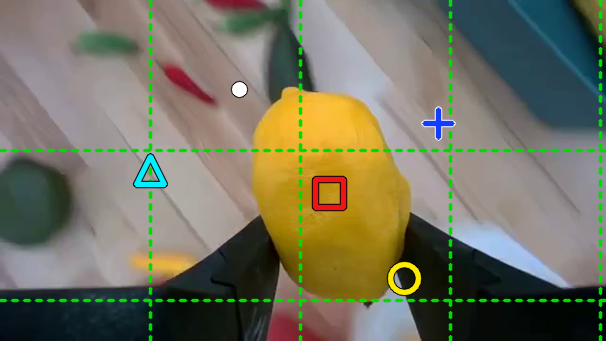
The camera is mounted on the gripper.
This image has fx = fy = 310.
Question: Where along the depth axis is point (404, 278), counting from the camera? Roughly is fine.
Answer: Roughly 91 mm from the viewpoint.

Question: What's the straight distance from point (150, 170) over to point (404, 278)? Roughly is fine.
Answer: Around 259 mm.

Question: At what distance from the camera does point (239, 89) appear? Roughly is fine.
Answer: Around 274 mm.

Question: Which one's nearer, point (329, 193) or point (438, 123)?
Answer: The nearer one is point (329, 193).

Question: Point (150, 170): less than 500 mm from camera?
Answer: Yes.

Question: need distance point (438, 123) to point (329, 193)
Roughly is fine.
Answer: Roughly 215 mm.

